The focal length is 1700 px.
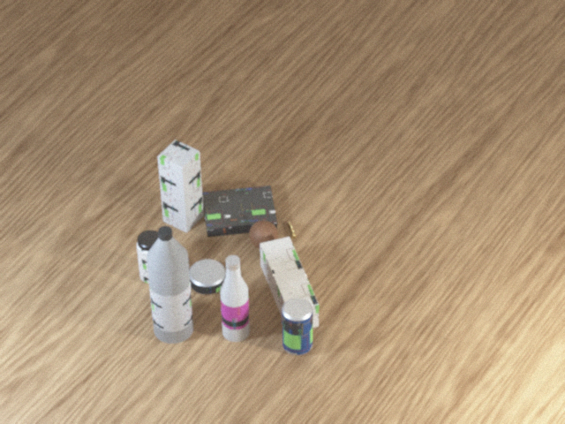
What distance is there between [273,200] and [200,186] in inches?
7.25

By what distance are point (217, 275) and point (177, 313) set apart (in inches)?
7.75

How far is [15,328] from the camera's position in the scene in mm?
3789

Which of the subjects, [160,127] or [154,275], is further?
[160,127]

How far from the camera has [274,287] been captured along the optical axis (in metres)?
3.804

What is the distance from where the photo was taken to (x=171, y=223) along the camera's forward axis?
400.4cm

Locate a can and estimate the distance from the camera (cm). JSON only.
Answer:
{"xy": [297, 326], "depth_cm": 365.1}

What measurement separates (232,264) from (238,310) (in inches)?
5.10

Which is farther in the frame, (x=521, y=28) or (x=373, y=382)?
(x=521, y=28)

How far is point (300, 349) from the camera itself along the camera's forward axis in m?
3.706

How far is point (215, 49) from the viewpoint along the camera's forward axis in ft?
14.650

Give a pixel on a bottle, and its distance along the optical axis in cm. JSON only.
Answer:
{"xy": [169, 288], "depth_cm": 362.4}

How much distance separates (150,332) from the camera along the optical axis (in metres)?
3.776

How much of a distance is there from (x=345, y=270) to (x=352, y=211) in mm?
192

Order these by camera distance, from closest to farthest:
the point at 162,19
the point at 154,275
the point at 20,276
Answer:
1. the point at 154,275
2. the point at 20,276
3. the point at 162,19

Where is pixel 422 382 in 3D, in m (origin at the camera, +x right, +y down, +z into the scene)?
(0.301, 0.368, 3.666)

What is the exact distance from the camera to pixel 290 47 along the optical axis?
4.467 metres

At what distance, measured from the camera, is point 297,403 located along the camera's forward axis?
363.1 centimetres

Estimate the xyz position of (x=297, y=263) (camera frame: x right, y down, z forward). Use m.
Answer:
(0.035, 0.116, 3.816)
